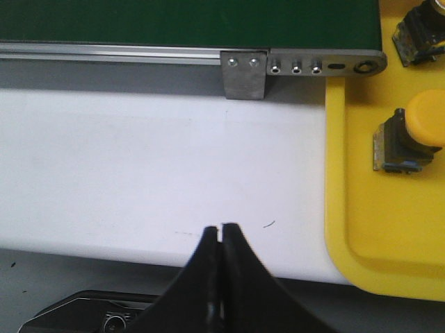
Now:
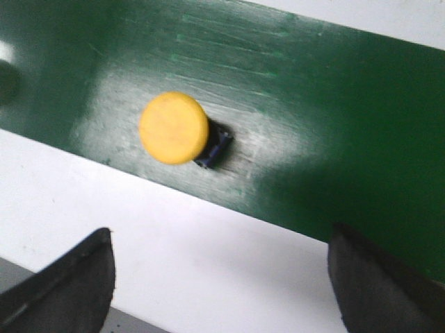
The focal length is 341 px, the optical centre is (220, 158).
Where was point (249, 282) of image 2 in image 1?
[97, 161]
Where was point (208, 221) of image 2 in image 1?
[48, 117]
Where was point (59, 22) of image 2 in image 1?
out of view
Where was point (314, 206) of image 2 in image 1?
[109, 18]
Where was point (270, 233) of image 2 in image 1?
[112, 110]
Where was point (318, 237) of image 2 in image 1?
[117, 42]
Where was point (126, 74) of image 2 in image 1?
out of view
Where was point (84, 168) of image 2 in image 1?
out of view
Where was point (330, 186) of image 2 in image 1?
out of view
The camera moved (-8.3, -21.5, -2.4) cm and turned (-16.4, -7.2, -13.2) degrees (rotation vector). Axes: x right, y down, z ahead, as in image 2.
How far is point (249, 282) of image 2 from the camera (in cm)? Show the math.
Same point in image 1: (97, 161)
Lens distortion: small
Corrected for the turn = (97, 161) rotated by (16.4, 7.2, 13.2) degrees = (153, 39)
Shift in y = 39 - 282 = -243 px
Pixels from centre = 39 - 158 = -119 px
Depth = (focal length * move down - pixels from centre * move ahead) / shift = (341 * (-21.5) - (-119) * (-2.4)) / (-243) = (-7331.5 - 285.6) / (-243) = -7617.1 / (-243) = 31.3 cm
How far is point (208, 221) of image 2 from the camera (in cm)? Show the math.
Same point in image 1: (48, 117)
Lens distortion: small
Corrected for the turn = (48, 117) rotated by (16.4, 7.2, 13.2) degrees = (111, -19)
Shift in y = -19 - 221 = -240 px
Pixels from centre = -19 - 158 = -177 px
Depth = (focal length * move down - pixels from centre * move ahead) / shift = (341 * (-21.5) - (-177) * (-2.4)) / (-240) = (-7331.5 - 424.8) / (-240) = -7756.3 / (-240) = 32.3 cm
